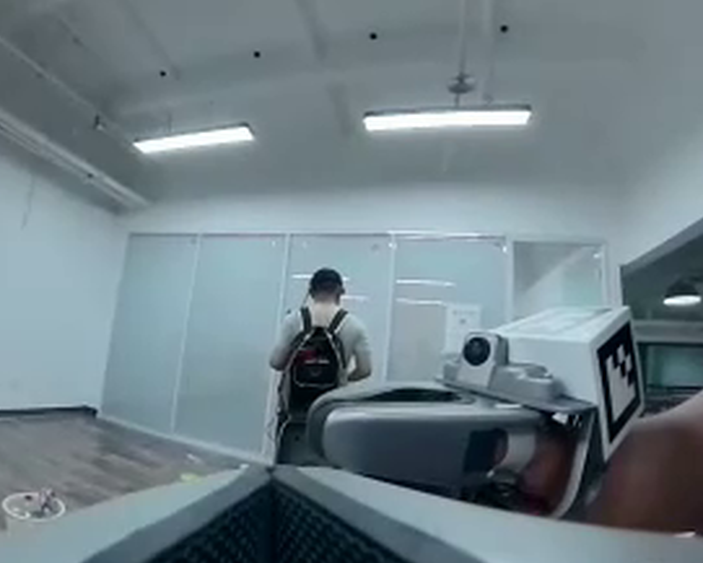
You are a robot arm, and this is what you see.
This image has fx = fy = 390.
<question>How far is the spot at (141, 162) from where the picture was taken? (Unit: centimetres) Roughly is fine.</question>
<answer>452 cm.</answer>
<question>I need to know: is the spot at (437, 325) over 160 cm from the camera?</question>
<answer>Yes.</answer>
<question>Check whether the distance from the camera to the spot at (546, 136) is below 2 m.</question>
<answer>No.</answer>
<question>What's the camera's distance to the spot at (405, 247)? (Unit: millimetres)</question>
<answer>4043 mm.</answer>
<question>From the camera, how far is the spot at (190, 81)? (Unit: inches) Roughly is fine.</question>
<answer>142 in.</answer>
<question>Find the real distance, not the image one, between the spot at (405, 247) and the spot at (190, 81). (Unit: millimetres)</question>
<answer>2833 mm.</answer>
